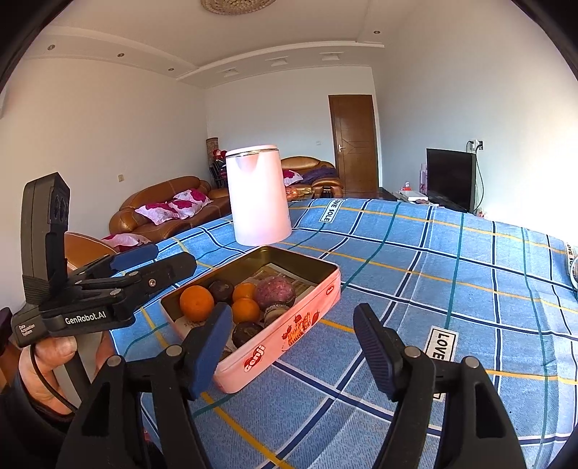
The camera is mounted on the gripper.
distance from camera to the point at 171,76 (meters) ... 2.60
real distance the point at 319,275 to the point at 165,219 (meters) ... 2.28
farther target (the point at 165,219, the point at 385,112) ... point at 385,112
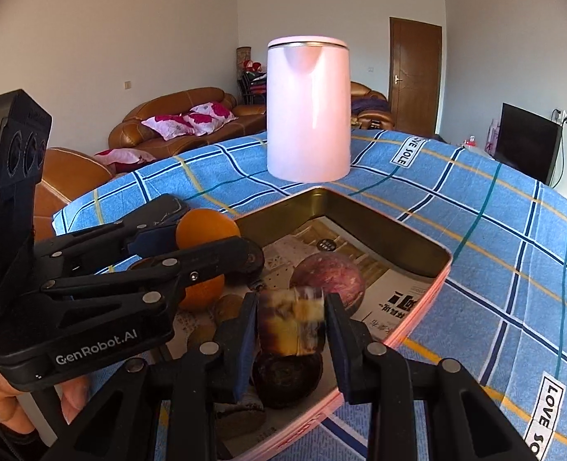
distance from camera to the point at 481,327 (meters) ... 0.14
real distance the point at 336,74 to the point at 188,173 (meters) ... 0.26
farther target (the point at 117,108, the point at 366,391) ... point at 117,108
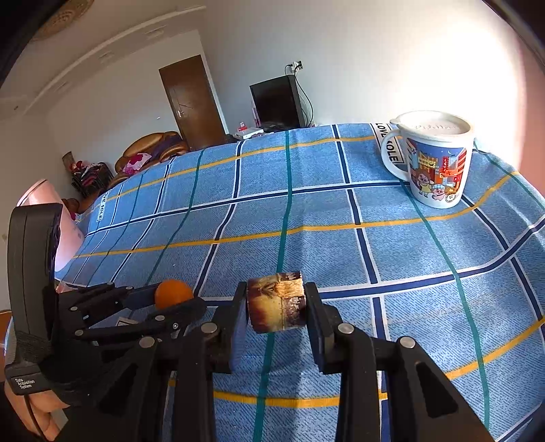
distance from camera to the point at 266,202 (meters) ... 0.27
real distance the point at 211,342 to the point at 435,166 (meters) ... 0.23
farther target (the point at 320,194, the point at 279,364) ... point at 320,194
